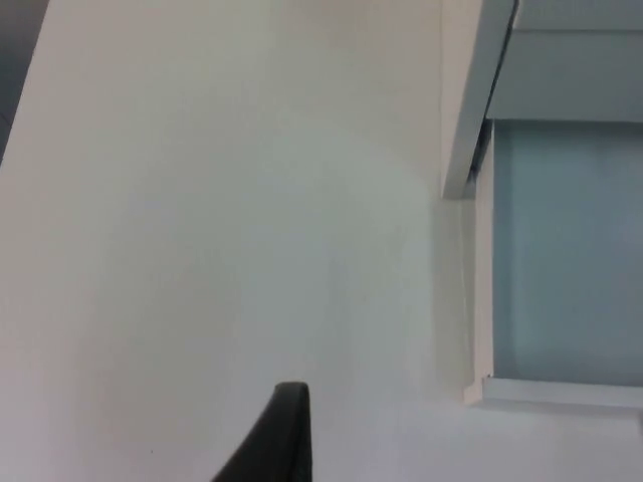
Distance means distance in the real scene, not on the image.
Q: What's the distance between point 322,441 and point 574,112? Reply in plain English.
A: The actual distance between point 322,441 and point 574,112 is close to 25.9 cm.
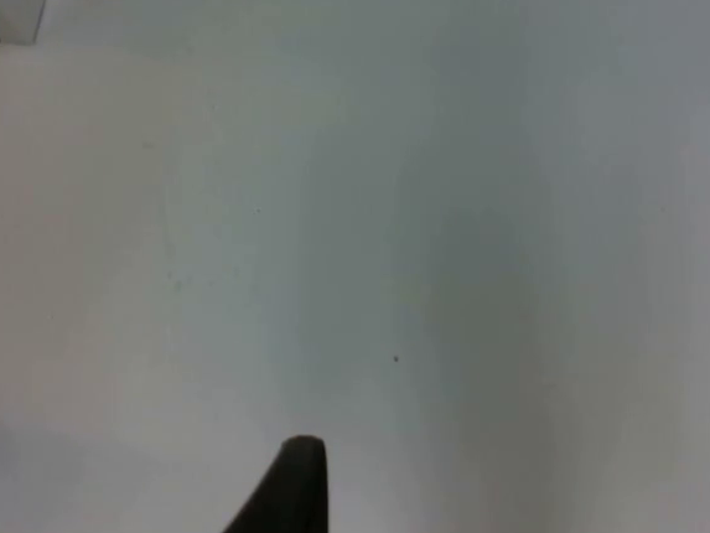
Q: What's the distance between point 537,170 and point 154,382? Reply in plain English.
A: The actual distance between point 537,170 and point 154,382 is close to 21.3 cm.
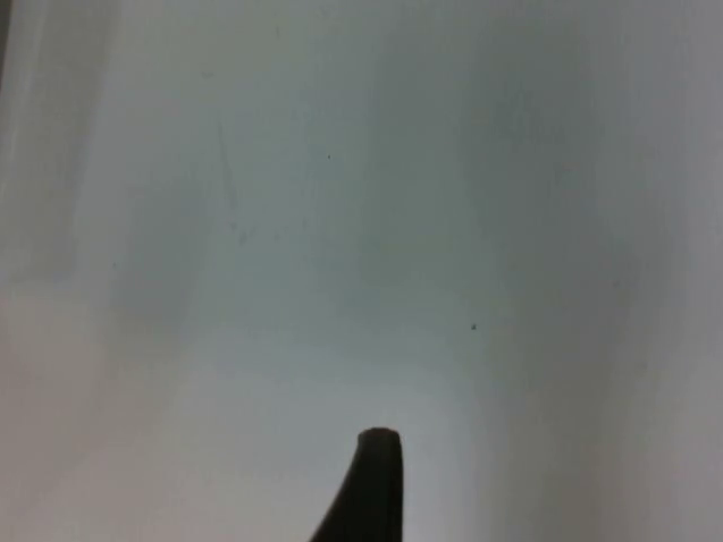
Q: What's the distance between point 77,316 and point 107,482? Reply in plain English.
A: The actual distance between point 77,316 and point 107,482 is close to 7.9 cm.
